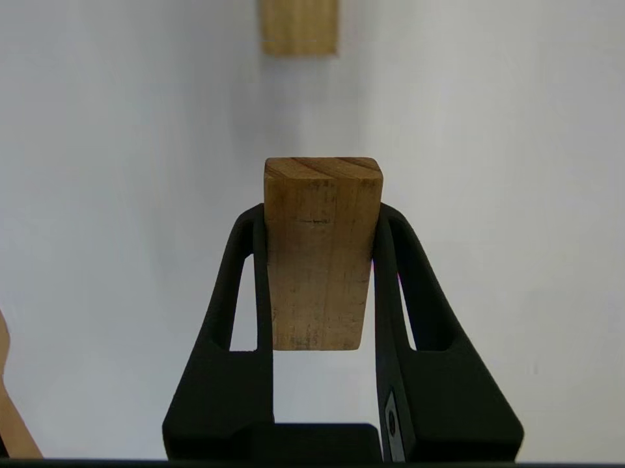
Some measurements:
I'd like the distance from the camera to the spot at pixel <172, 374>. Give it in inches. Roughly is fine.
About 13 in from the camera.
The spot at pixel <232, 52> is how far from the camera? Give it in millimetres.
269 mm from the camera.
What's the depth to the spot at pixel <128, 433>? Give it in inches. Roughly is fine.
Approximately 14 in.
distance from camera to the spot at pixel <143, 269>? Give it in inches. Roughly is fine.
I'd say 12 in.
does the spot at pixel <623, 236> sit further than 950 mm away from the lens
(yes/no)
No.
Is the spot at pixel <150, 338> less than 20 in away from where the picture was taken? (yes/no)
Yes.
